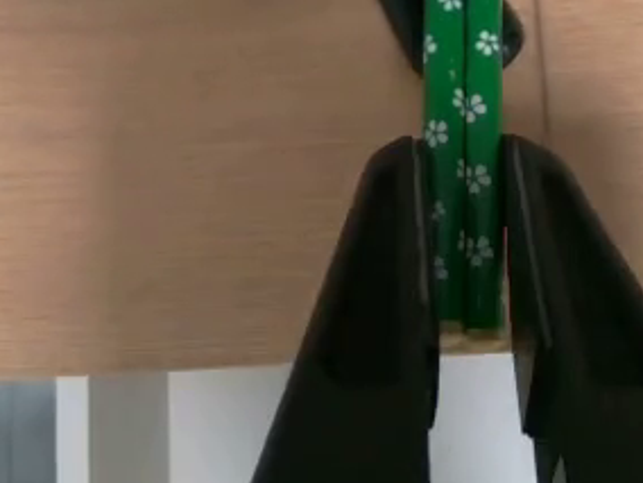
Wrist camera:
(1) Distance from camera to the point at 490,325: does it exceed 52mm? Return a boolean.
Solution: true
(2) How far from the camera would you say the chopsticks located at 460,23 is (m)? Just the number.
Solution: 0.133
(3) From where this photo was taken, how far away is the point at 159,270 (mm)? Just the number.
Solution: 155
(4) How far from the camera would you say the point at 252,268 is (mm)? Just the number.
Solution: 152
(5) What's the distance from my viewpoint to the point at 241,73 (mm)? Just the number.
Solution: 156
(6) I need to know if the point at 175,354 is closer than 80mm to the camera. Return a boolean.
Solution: false
